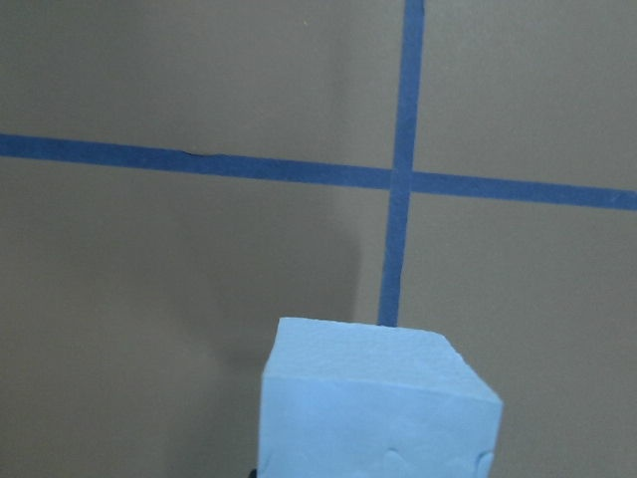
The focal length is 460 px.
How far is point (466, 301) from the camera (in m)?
0.23
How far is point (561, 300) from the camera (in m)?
0.23
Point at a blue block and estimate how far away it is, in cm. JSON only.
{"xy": [363, 400], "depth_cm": 11.0}
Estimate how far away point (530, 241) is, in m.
0.23
